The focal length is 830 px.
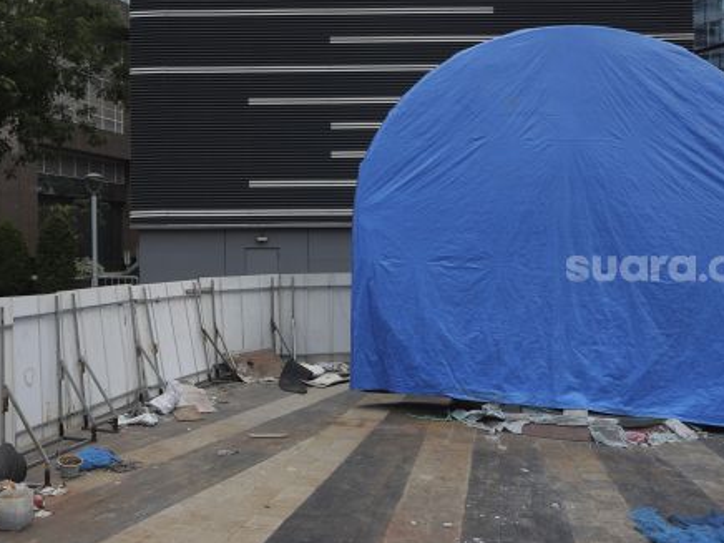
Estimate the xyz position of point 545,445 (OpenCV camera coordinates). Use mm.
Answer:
(2257, 2158, 10530)

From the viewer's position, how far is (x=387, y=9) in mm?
26341

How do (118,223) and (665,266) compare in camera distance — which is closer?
(665,266)

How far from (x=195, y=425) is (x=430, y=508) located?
15.6 ft

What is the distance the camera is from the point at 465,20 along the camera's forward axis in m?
26.5

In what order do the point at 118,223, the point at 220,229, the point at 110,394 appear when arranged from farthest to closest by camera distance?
the point at 118,223 → the point at 220,229 → the point at 110,394

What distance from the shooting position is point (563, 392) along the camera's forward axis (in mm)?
12044

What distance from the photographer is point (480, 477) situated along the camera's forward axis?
29.1 feet

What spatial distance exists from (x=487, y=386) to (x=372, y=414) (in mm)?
1736

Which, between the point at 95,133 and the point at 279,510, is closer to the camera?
the point at 279,510

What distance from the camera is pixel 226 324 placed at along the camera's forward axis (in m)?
16.8

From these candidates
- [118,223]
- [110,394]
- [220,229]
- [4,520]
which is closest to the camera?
[4,520]

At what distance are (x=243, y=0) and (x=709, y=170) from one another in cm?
1791

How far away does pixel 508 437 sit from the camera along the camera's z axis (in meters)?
11.0

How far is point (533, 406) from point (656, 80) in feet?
16.6

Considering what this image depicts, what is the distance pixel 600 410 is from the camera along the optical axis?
1188cm

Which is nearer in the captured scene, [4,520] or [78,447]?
[4,520]

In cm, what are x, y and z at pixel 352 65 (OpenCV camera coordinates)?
(-30, -649, 2624)

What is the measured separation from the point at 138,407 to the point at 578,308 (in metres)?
6.58

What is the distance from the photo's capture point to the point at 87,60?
33183mm

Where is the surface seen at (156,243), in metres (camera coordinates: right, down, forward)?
(-6.51, -0.90, 25.96)

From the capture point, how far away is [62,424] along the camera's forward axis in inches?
405

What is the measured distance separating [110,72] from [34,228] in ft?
73.5
